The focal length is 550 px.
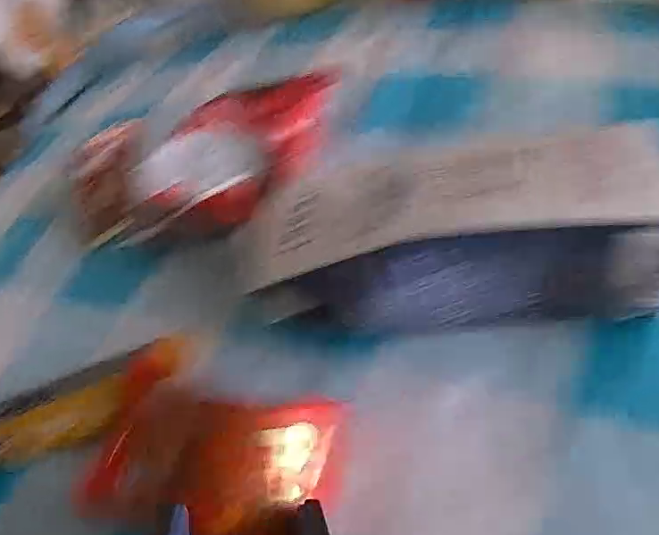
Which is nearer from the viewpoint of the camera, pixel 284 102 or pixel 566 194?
pixel 566 194

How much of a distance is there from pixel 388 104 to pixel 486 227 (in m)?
0.14

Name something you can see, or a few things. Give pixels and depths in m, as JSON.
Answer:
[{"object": "yellow wrapper", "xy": [55, 424], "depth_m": 0.168}, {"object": "small red wrapper", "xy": [243, 460], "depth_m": 0.124}, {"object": "long blue packet", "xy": [493, 272], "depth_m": 0.141}]

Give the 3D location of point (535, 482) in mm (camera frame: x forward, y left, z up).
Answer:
(121, -52, -50)

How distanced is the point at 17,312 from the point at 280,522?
202mm

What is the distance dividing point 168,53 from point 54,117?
0.12 m

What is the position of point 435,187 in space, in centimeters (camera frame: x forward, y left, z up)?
(16.1, -3.1, 2.4)

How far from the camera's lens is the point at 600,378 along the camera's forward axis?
134 millimetres

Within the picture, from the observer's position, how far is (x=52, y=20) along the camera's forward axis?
1194mm

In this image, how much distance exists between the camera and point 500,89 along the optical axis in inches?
9.53

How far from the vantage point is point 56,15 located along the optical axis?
1.19m

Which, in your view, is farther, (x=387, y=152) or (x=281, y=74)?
(x=281, y=74)

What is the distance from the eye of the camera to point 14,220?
1.083 ft

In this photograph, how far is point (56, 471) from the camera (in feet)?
0.55

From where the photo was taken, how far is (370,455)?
0.459 ft

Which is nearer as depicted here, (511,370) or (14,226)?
(511,370)

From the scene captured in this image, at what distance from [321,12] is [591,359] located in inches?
13.23

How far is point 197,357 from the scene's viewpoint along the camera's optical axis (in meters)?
0.18
